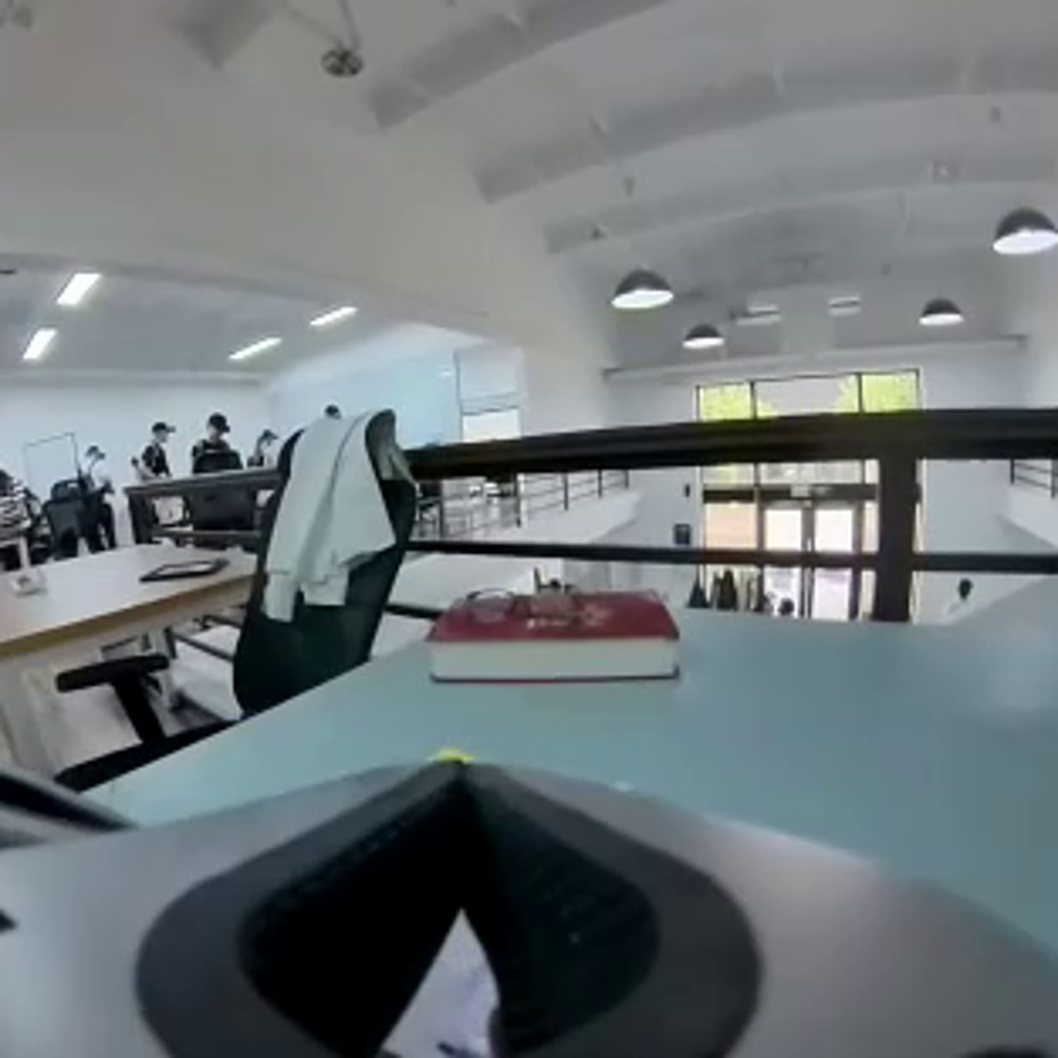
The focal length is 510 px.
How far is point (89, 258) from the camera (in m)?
2.073
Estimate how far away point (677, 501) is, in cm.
694.9
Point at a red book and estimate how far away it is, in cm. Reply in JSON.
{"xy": [616, 633], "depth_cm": 52.5}
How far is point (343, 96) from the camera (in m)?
2.946
